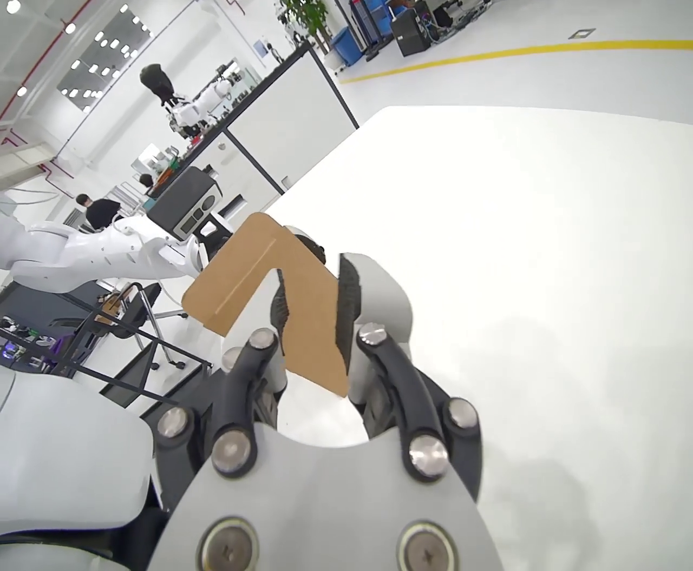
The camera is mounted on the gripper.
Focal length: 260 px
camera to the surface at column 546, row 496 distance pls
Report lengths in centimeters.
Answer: 13.4 centimeters.
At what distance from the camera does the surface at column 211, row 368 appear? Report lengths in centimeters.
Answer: 156.5 centimeters.
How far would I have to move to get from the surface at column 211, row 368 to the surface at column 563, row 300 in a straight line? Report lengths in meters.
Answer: 1.753 meters.
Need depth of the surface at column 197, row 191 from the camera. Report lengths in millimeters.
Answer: 235 millimeters.
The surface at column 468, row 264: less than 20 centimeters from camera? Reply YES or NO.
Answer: NO.
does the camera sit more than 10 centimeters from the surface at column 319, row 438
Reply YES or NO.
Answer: YES.
